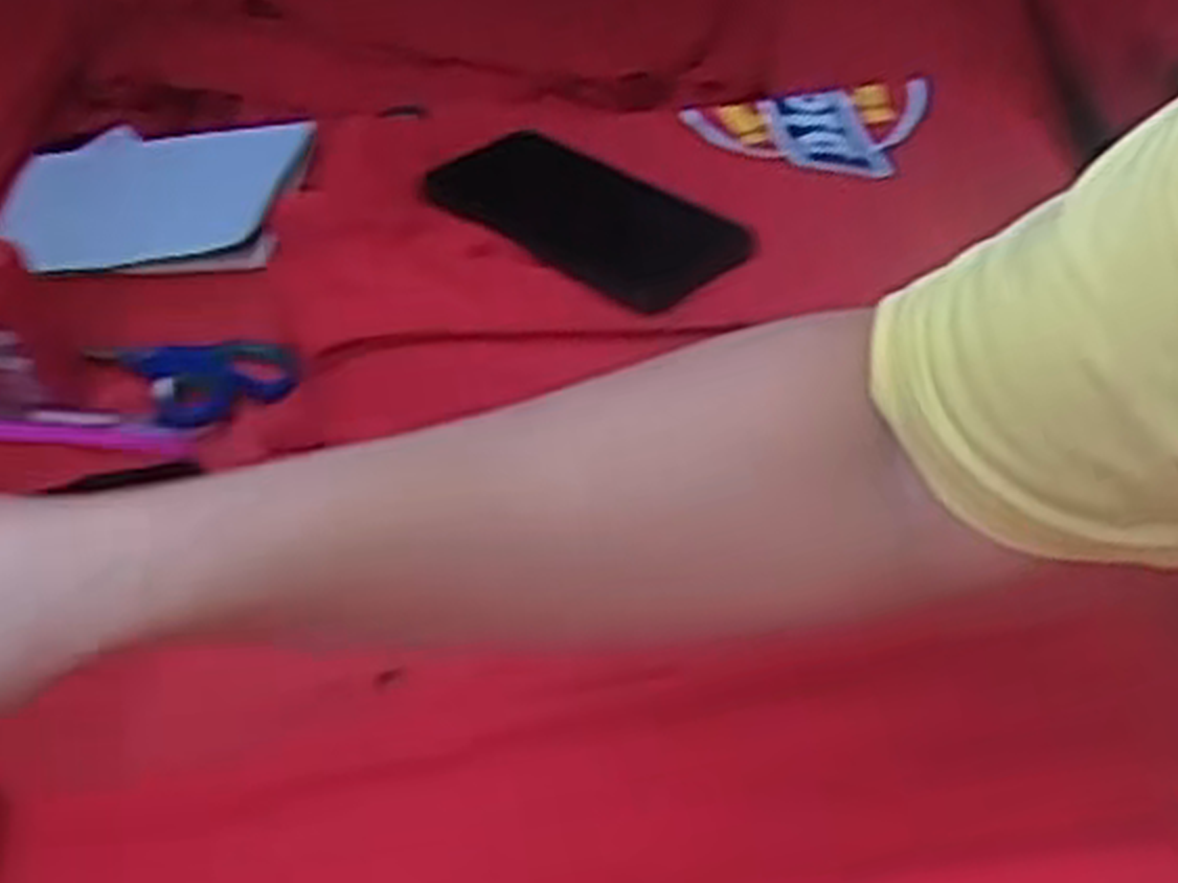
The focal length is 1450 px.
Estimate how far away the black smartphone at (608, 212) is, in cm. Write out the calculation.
Opposite edges: (446, 162), (715, 282)
True size parallel to the image plane ≈ 14.4 cm
Size in the image = sqrt((715 - 446)^2 + (282 - 162)^2) = 295 px
Distance from the camera = focal length * true size / size in the image = 1450 * 14.4 / 295 = 70.8 cm
